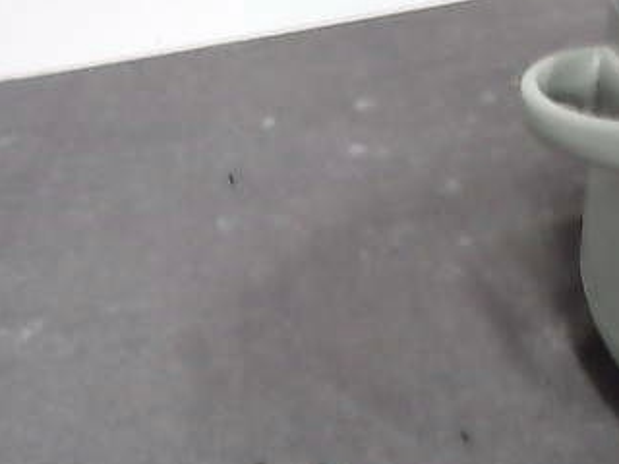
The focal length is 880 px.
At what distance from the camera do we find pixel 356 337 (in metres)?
0.357

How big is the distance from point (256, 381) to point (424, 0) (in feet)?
1.662

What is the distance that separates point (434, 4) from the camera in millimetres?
765

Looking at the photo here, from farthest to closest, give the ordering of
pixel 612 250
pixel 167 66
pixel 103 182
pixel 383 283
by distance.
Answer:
pixel 167 66 > pixel 103 182 > pixel 383 283 > pixel 612 250

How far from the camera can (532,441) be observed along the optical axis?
290 millimetres

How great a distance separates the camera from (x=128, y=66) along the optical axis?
734 millimetres

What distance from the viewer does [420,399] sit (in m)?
0.318

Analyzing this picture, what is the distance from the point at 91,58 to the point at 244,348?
0.459 metres

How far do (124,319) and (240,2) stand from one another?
16.55 inches

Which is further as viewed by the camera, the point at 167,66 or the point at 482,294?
the point at 167,66

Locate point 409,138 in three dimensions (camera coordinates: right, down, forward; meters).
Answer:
(0.059, -0.055, 0.529)

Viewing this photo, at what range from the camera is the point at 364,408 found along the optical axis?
0.318 metres

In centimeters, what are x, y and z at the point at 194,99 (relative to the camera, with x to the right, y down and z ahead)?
(-8.2, -9.4, 64.1)

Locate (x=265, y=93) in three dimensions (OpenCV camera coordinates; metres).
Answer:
(-0.031, -0.097, 0.633)

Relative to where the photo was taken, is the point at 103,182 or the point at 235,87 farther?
the point at 235,87

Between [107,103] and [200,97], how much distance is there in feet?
0.233

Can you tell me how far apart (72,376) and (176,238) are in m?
0.114

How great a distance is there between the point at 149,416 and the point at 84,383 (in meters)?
0.040

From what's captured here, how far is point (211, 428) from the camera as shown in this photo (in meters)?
0.320

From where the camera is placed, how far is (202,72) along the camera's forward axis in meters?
0.693

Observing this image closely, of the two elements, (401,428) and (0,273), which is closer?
(401,428)

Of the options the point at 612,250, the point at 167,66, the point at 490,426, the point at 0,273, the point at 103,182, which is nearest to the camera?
the point at 612,250

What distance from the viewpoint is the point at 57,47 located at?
742 millimetres
